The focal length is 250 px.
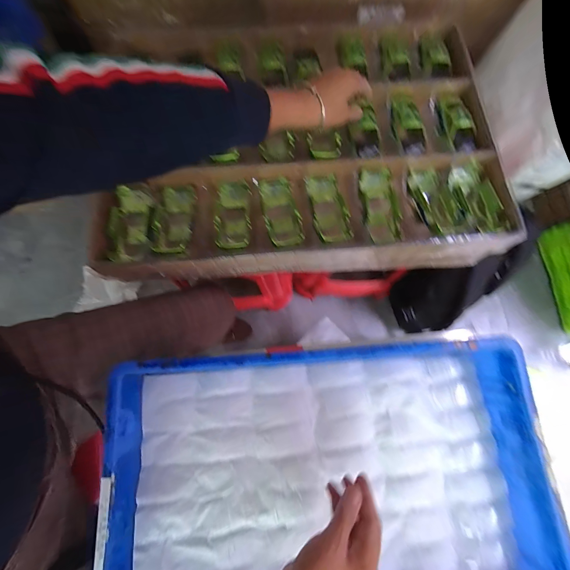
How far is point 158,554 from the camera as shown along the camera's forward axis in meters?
0.32

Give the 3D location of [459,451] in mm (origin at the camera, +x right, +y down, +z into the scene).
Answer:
(251, 238, 365)

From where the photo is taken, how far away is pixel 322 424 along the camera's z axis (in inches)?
14.50

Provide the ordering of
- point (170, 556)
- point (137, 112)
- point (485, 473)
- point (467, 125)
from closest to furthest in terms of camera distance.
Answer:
point (137, 112), point (170, 556), point (485, 473), point (467, 125)

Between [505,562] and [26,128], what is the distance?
688mm

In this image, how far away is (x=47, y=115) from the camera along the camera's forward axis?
17.7cm

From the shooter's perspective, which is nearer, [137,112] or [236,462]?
[137,112]

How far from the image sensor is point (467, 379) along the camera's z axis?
0.39 m

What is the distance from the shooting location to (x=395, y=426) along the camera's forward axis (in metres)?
0.37

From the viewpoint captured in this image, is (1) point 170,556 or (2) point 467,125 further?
(2) point 467,125

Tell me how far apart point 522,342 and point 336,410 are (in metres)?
1.11

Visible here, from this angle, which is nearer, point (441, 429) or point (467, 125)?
point (441, 429)

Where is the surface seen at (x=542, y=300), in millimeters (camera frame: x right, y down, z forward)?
(1020, 60, 1008)

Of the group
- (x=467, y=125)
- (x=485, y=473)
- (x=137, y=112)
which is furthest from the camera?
(x=467, y=125)

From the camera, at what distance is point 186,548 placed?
32.9cm

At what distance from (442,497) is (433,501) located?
0.01 metres

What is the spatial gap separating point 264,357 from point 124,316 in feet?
0.83

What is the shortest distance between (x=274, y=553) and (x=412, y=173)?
59.7 centimetres

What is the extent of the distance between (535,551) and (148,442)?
1.731 feet

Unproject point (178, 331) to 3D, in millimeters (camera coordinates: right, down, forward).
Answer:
(-180, 79, 431)

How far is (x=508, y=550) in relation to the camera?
1.105ft

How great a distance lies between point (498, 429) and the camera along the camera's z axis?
1.221 ft

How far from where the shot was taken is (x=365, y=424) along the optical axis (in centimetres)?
37.1
